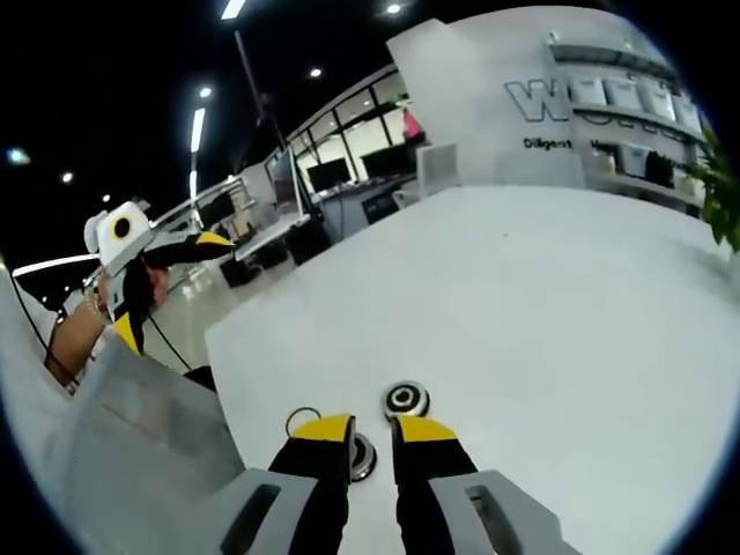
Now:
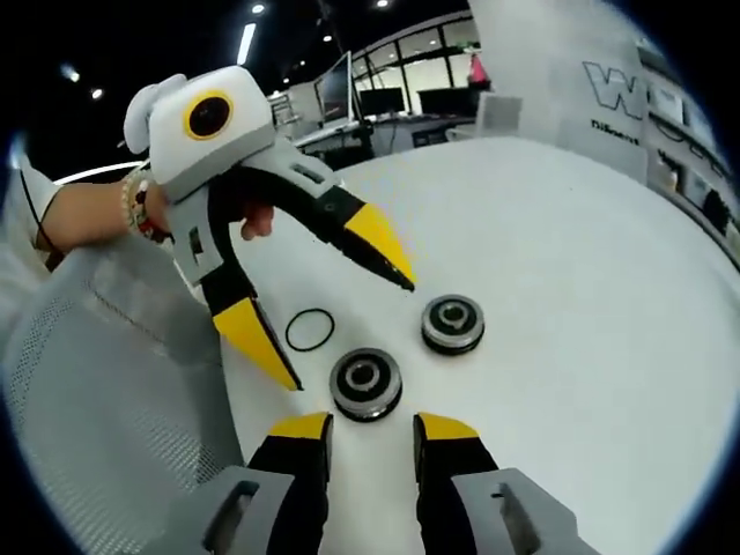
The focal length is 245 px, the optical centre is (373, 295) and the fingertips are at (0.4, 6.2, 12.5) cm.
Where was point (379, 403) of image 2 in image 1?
[360, 468]
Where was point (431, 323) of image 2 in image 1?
[388, 407]
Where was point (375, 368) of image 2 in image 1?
[354, 445]
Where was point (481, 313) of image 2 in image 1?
[424, 391]
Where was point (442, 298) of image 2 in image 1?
[394, 386]
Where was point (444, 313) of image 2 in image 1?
[396, 398]
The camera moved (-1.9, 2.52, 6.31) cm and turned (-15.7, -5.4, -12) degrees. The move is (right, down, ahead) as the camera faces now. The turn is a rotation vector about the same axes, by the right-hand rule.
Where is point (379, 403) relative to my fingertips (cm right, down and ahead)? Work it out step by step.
Same point in image 1: (360, 468)
Lens distortion: too large to triangulate
Depth: about 12.0 cm
Right of the camera: about 0.3 cm
Down from the camera: about 5.7 cm
Offset = (right, down, depth) - fingertips = (0.3, 5.7, 12.0) - (0.4, 6.2, 12.5) = (-0.1, -0.5, -0.5) cm
Between the fingers? yes
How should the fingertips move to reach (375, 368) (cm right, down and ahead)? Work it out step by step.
Same point in image 1: (354, 445)
Lens distortion: too large to triangulate
Depth: about 13.2 cm
Right of the camera: about 0.1 cm
Down from the camera: about 4.1 cm
Offset = (right, down, depth) - fingertips = (0.1, 4.1, 13.2) - (0.4, 6.2, 12.5) = (-0.3, -2.1, 0.7) cm
Between the fingers? no
